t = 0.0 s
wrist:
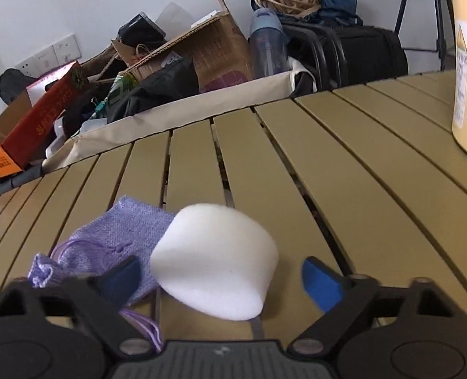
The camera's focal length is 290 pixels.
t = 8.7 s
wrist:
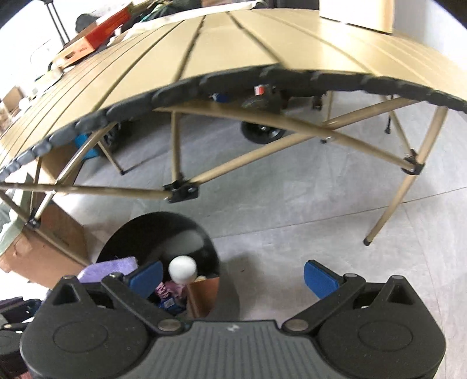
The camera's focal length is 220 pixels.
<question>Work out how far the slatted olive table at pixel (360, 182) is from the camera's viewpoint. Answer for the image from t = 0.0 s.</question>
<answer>21.9 cm</answer>
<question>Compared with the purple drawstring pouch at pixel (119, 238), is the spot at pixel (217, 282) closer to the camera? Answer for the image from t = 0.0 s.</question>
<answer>Yes</answer>
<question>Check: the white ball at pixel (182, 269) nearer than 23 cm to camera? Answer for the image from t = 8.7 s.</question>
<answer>No</answer>
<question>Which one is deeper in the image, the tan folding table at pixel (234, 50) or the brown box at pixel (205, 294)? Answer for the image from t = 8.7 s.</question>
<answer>The brown box</answer>
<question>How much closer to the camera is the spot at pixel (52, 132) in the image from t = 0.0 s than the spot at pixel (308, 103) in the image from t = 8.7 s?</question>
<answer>38.1 cm</answer>
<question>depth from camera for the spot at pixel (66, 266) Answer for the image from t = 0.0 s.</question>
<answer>16.4 cm</answer>
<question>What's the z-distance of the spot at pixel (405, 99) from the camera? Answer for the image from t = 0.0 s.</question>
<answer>32.5 cm</answer>
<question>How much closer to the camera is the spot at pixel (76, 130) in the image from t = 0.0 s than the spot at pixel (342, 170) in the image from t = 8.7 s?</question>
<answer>14.1 cm</answer>
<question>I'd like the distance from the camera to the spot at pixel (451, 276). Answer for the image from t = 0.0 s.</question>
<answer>13.0 cm</answer>
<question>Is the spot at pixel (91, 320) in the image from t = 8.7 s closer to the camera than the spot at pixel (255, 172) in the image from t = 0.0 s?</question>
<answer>Yes</answer>
